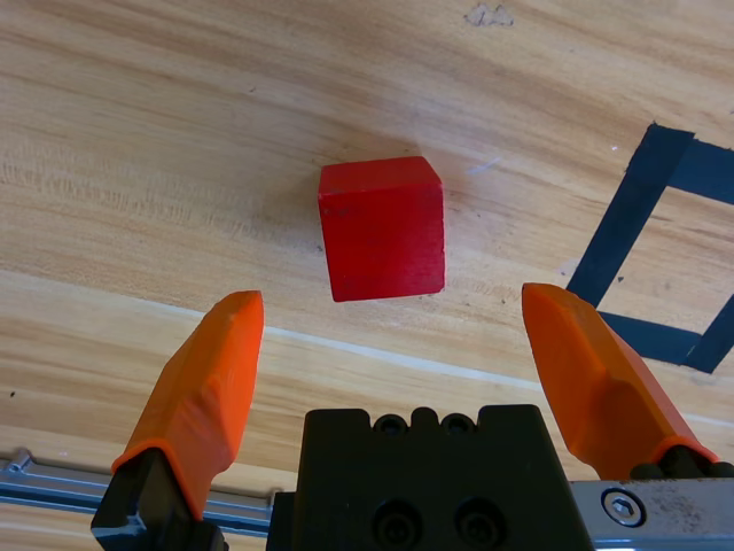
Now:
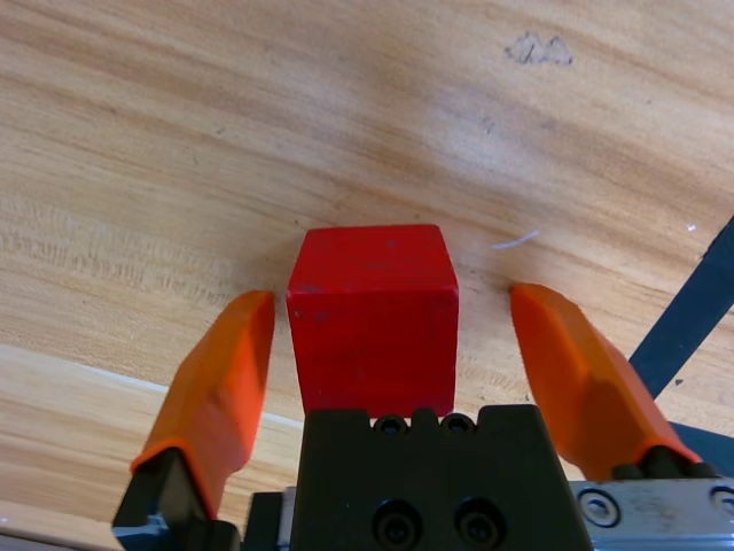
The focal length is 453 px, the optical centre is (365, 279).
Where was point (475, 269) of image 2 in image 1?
[453, 191]
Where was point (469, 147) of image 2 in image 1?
[442, 93]
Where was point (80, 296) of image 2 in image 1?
[138, 236]
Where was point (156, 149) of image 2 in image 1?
[202, 107]
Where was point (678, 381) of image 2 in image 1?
[620, 278]
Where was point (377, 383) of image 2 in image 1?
[388, 263]
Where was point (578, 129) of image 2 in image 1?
[522, 74]
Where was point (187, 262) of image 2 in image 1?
[226, 200]
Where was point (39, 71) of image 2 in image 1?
[112, 50]
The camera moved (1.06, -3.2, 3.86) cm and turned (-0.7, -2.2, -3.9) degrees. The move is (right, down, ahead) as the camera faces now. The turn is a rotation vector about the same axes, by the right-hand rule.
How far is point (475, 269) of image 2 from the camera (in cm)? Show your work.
Match in image 1: (453, 191)
Lens distortion: small
With the camera's turn undone = (453, 191) rotated by (0.7, 2.2, 3.9) degrees = (477, 191)
Disparity in y = 191 − 269 = -78 px
Pixels from centre = 191 − 279 = -88 px
Depth = (focal length × move down − pixels from centre × move ahead) / disparity = (453 × (-3.2) − (-88) × 3.86) / (-78) = (-1449.6 − (-339.68)) / (-78) = -1109.92 / (-78) = 14.2 cm
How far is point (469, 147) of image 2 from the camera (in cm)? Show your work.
Match in image 1: (442, 93)
Lens distortion: small
With the camera's turn undone = (442, 93) rotated by (0.7, 2.2, 3.9) degrees = (473, 91)
Disparity in y = 91 − 147 = -56 px
Pixels from centre = 91 − 279 = -188 px
Depth = (focal length × move down − pixels from centre × move ahead) / disparity = (453 × (-3.2) − (-188) × 3.86) / (-56) = (-1449.6 − (-725.68)) / (-56) = -723.92 / (-56) = 12.9 cm
